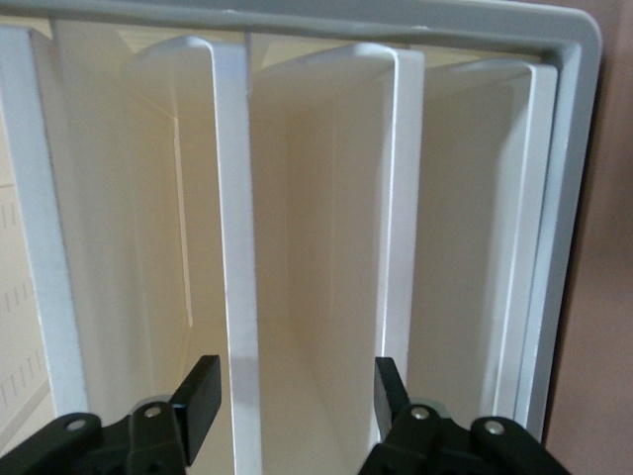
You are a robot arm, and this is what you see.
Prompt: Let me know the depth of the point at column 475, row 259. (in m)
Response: Approximately 0.218 m

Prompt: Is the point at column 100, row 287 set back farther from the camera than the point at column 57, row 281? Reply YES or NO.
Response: YES

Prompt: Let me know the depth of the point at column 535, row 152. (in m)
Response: Approximately 0.173 m

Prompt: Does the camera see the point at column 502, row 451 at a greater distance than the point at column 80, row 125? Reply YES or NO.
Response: NO

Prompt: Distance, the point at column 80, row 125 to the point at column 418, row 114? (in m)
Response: Approximately 0.133 m

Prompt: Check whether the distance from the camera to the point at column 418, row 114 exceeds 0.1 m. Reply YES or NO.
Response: YES

